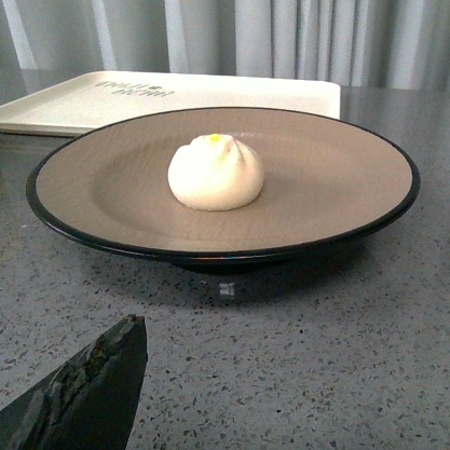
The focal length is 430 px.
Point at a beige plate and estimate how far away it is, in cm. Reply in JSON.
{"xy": [330, 174], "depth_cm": 29.6}
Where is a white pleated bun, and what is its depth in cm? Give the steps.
Location: (217, 174)
Opposite edges: (167, 172), (263, 172)
Size in pixels = 263 - 167 = 96 px
Actual size ≈ 5.8 cm
Distance from the camera = focal length · actual size / size in pixels = 430 · 5.8 / 96 = 26.0 cm
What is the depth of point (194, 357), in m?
0.190
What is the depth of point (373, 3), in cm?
61.6
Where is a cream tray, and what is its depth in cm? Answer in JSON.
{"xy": [94, 99], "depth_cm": 57.3}
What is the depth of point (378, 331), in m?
0.207
